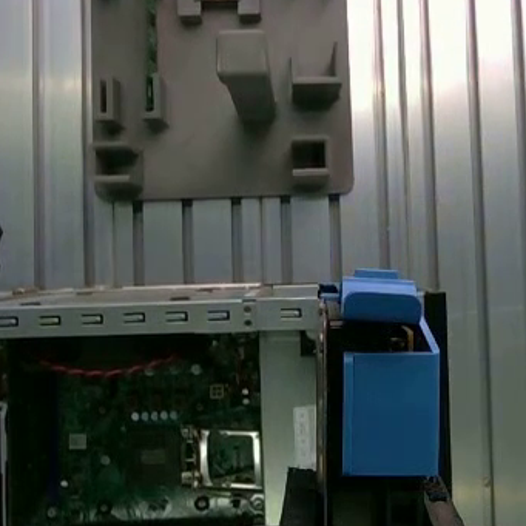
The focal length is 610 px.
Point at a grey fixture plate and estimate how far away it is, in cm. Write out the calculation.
Pixel: (195, 122)
Edge pixels: (93, 66), (347, 57)
Size in the image = sqrt((347 - 93)^2 + (66 - 57)^2) = 254 px
Real size ≈ 20.3 cm
Depth = focal length * real size / size in the image = 610 * 20.3 / 254 = 48.8 cm
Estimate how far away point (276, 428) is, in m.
0.33
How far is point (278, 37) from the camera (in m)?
0.49
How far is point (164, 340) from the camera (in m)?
0.33
